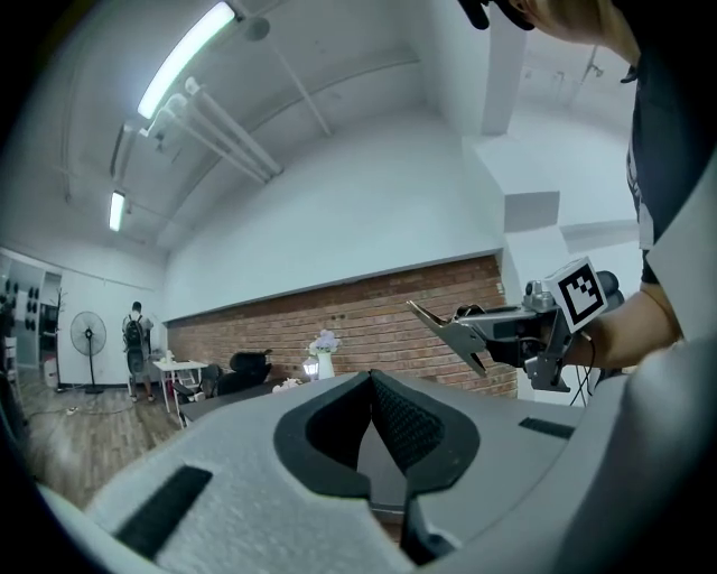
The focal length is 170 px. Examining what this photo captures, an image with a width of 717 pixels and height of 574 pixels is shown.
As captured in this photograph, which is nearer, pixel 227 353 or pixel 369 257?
pixel 369 257

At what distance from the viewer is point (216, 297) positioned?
1.455 m

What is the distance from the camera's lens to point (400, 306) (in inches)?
40.87

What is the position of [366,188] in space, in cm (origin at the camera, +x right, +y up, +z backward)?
(1.6, 70.4, -111.2)

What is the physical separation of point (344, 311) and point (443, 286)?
25.93 inches

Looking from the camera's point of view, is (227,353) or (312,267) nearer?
(312,267)

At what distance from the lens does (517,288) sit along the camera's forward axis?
2.373 feet

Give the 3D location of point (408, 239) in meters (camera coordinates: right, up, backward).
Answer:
(0.257, 0.283, -0.962)

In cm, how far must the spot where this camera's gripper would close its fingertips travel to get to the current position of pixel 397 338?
95.4

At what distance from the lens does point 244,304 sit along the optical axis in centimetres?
146.4

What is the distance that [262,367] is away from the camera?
105.3 centimetres

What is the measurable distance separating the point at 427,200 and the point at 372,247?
466 mm

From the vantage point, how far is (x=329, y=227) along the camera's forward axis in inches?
44.99

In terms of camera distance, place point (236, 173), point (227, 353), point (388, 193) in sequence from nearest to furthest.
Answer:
point (388, 193) → point (227, 353) → point (236, 173)

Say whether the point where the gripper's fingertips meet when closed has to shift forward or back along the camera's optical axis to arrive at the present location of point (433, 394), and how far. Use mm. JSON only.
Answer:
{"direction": "back", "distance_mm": 37}

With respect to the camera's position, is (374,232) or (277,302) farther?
(277,302)

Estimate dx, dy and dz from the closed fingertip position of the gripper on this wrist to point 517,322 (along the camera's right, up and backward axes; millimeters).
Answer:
(175, 11, -52)

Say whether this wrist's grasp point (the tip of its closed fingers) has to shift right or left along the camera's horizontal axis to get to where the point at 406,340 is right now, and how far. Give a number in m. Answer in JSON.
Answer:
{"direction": "right", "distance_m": 0.244}

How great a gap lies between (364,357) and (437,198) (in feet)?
3.637

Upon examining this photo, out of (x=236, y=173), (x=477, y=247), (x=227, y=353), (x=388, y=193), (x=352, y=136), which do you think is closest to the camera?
(x=477, y=247)

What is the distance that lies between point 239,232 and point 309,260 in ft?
3.562

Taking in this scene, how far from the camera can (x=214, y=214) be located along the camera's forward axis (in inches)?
72.74

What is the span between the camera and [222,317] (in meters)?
1.561

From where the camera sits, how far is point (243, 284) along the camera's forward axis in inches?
52.41

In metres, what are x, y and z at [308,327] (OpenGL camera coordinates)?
(-0.414, -0.302, -1.202)

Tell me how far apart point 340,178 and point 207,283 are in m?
1.867

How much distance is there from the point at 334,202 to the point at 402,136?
2.743ft
